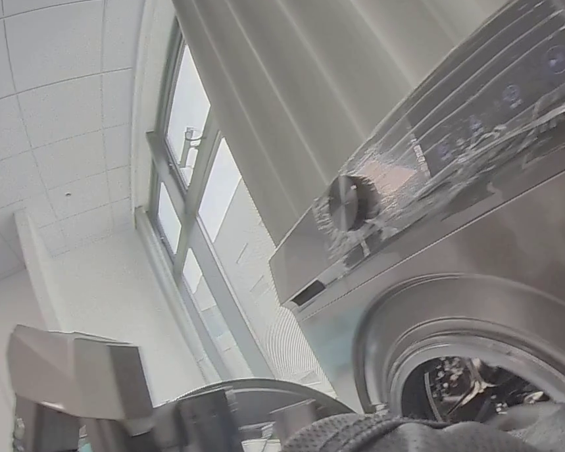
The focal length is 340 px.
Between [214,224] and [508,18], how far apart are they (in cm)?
269.6

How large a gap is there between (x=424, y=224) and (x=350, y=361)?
0.886ft

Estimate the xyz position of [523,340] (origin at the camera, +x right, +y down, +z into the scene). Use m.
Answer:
(0.197, 0.089, 0.223)

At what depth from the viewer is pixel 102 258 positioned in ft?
13.15

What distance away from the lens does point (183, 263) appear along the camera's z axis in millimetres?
3742

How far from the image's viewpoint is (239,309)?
2.88 metres

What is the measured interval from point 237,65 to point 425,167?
1212mm

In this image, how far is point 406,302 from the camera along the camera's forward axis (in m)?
0.34

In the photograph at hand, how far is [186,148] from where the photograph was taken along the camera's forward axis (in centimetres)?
255.0

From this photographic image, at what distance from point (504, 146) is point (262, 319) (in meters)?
2.54

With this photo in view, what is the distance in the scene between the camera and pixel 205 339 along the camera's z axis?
3.67m

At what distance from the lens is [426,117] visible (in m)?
0.26

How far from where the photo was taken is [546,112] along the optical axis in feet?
0.55

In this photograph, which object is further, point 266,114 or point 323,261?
point 266,114

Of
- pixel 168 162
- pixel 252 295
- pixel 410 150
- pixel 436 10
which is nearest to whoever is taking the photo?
pixel 410 150

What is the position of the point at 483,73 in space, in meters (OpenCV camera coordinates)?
(0.130, -0.114, 0.209)

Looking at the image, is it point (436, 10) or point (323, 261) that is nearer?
point (323, 261)

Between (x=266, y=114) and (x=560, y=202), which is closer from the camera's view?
(x=560, y=202)

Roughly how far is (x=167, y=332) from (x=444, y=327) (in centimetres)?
390.8

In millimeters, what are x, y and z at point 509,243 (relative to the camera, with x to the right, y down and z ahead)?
(164, 6, 216)

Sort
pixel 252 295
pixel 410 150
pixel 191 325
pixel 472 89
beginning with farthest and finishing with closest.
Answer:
pixel 191 325
pixel 252 295
pixel 410 150
pixel 472 89

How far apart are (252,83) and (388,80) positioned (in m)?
0.59

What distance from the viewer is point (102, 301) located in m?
3.76
